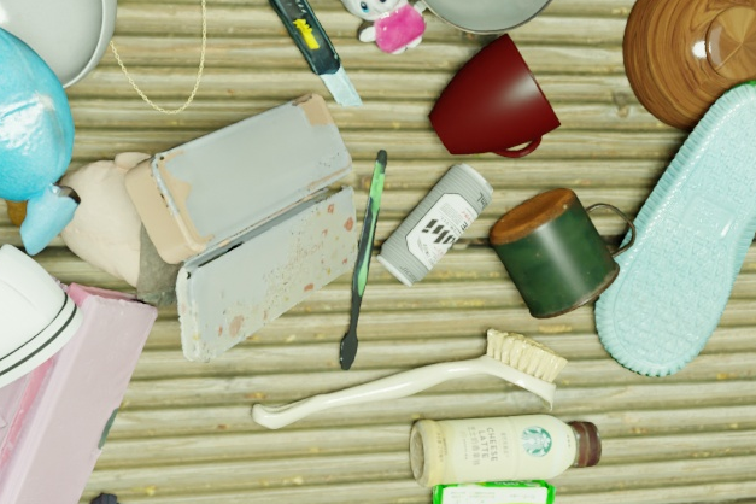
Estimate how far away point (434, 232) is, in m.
0.898
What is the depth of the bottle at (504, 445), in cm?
95.7
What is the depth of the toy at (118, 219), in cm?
85.1
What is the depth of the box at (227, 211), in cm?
82.4
